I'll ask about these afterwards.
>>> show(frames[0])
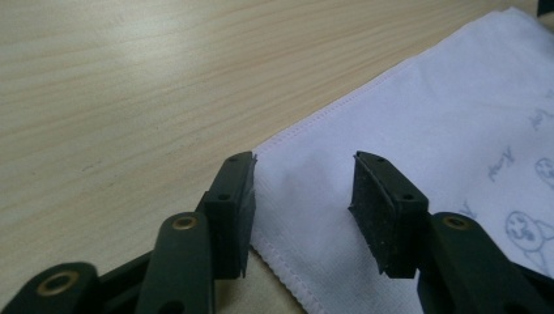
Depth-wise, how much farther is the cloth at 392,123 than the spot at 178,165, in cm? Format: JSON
{"answer_cm": 4.5}
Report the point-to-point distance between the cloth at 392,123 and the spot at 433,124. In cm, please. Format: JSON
{"answer_cm": 2.9}
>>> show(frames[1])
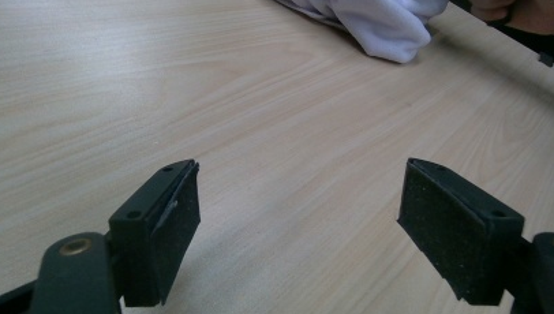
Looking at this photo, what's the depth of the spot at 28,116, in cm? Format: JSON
{"answer_cm": 14.8}
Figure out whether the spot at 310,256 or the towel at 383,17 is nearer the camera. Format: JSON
{"answer": "spot at 310,256"}
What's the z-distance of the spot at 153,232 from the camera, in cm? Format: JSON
{"answer_cm": 6.6}
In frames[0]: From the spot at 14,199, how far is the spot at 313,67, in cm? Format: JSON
{"answer_cm": 15.4}
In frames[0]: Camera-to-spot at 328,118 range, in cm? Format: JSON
{"answer_cm": 14.8}
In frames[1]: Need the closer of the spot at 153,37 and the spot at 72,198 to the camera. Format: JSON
{"answer": "spot at 72,198"}
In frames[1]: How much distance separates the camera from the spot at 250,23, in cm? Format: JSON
{"answer_cm": 27.6}
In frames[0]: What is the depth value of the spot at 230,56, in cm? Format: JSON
{"answer_cm": 16.2}
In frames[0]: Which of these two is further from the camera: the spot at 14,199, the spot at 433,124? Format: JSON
{"answer": "spot at 433,124"}
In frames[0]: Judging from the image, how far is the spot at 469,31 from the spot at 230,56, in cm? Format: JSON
{"answer_cm": 21.7}
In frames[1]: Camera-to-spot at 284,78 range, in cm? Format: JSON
{"answer_cm": 24.1}
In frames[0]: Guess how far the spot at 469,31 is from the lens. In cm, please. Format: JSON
{"answer_cm": 24.5}
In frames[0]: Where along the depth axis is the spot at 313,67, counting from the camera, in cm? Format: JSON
{"answer_cm": 17.5}
